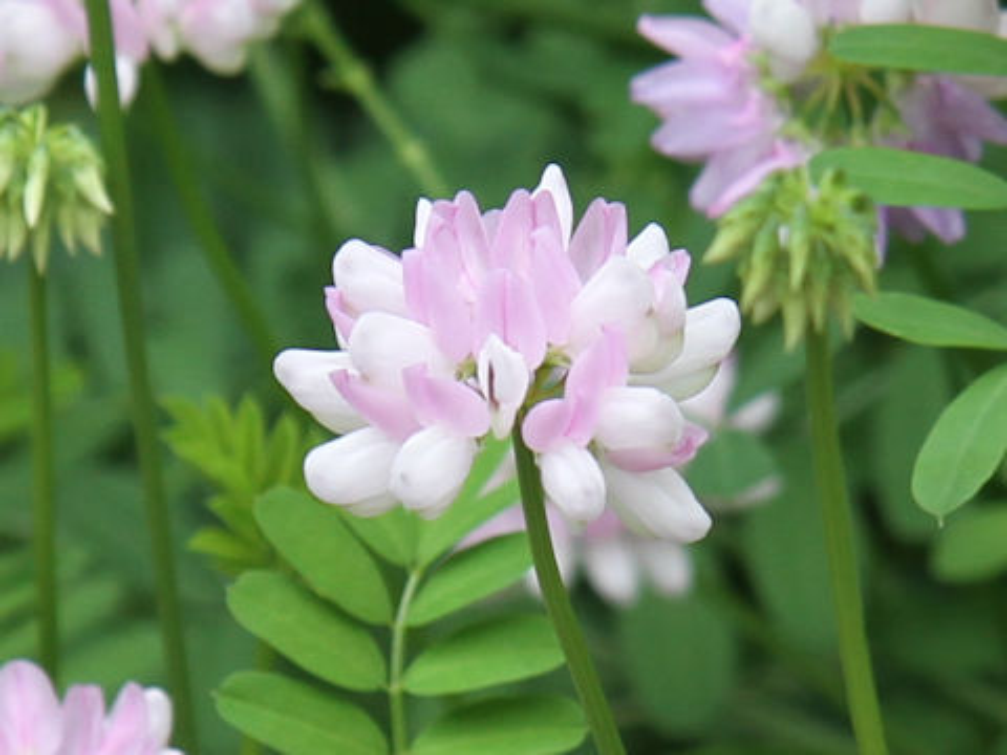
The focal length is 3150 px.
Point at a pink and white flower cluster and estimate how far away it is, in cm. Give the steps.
Pixel: (515, 359)
Edge pixels: (275, 368), (729, 351)
Apparent span = sqrt((729 - 275)^2 + (368 - 351)^2) = 454 px
True span: about 3.0 cm
Depth = focal length * true span / apparent span = 3150 * 3.0 / 454 = 20.8 cm
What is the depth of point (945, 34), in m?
0.253
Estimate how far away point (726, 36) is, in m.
0.285
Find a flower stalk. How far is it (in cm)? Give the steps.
Pixel: (45, 475)
Edge pixels: (32, 261), (53, 680)
Apparent span = sqrt((53 - 32)^2 + (680 - 261)^2) = 420 px
True span: about 3.4 cm
Depth = focal length * true span / apparent span = 3150 * 3.4 / 420 = 25.5 cm
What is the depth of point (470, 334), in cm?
20.8
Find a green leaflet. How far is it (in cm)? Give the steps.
Pixel: (485, 655)
Edge pixels: (403, 680), (554, 636)
Apparent span = sqrt((554 - 403)^2 + (680 - 636)^2) = 157 px
True span: about 1.2 cm
Depth = focal length * true span / apparent span = 3150 * 1.2 / 157 = 24.1 cm
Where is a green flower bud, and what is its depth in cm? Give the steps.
Pixel: (800, 250)
Edge pixels: (787, 344), (823, 175)
Apparent span = sqrt((823 - 787)^2 + (344 - 175)^2) = 173 px
True span: about 1.2 cm
Depth = focal length * true span / apparent span = 3150 * 1.2 / 173 = 21.8 cm
